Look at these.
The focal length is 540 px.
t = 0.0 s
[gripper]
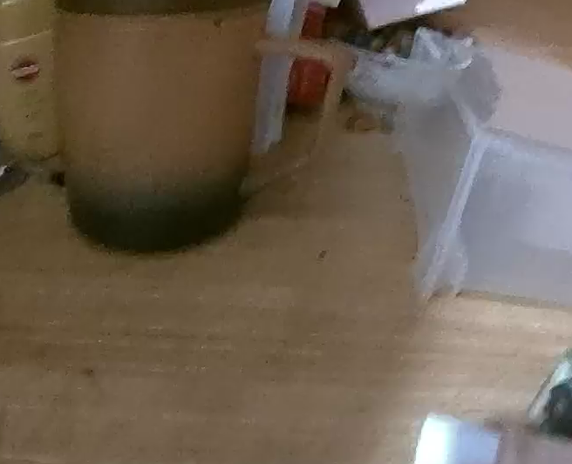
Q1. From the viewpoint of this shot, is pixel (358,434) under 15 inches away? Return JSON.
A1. {"value": true}

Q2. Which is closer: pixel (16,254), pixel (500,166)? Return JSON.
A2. {"value": "pixel (500,166)"}

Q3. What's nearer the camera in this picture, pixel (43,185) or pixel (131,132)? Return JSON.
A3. {"value": "pixel (131,132)"}

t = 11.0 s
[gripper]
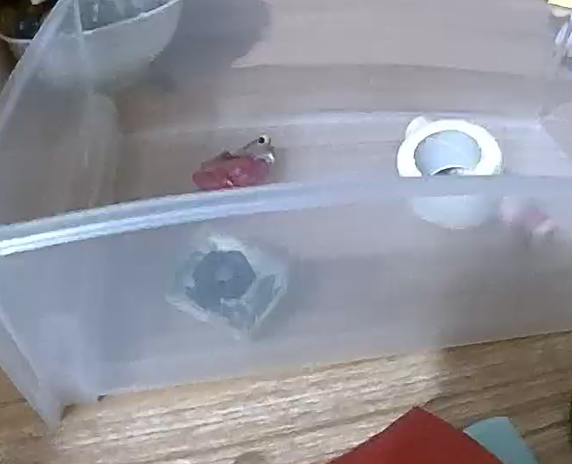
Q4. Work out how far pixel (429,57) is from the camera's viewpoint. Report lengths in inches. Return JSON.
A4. {"value_in": 10.3}

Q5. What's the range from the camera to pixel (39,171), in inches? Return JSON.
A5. {"value_in": 6.1}

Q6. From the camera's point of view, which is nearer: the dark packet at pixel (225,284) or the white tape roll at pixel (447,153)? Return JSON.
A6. {"value": "dark packet"}

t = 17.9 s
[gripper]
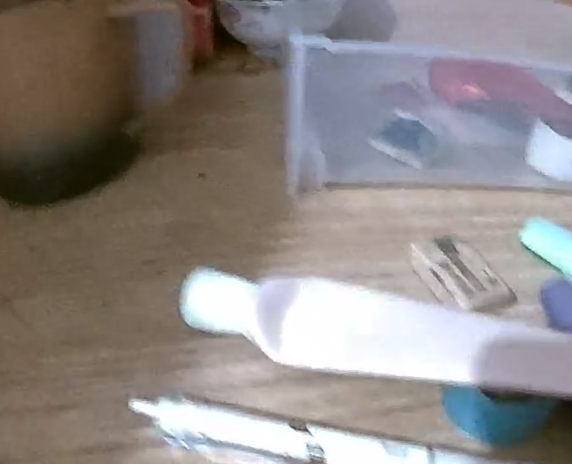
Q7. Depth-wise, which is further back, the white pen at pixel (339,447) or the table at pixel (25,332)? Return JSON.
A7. {"value": "table"}

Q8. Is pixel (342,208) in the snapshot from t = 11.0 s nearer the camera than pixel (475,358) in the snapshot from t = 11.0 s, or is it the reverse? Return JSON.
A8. {"value": "pixel (342,208) in the snapshot from t = 11.0 s"}

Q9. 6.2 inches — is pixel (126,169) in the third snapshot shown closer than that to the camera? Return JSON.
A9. {"value": false}

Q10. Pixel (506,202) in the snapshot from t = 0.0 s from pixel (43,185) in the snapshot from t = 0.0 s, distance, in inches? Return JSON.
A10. {"value_in": 9.2}

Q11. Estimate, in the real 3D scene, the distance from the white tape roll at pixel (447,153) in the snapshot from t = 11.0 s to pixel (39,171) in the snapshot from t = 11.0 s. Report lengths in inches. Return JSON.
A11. {"value_in": 5.9}

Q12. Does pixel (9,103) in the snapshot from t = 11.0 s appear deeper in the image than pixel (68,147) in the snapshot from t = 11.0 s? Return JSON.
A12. {"value": false}

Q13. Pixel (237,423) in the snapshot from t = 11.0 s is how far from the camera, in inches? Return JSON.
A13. {"value_in": 6.0}

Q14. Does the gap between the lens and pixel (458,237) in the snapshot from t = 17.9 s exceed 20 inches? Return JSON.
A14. {"value": false}

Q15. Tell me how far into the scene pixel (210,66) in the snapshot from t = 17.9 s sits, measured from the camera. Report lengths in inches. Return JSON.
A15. {"value_in": 15.7}

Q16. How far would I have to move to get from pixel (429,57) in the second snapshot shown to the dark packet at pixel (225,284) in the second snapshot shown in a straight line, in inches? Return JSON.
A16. {"value_in": 7.5}

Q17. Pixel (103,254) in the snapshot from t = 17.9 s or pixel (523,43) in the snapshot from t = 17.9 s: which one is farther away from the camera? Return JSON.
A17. {"value": "pixel (523,43) in the snapshot from t = 17.9 s"}

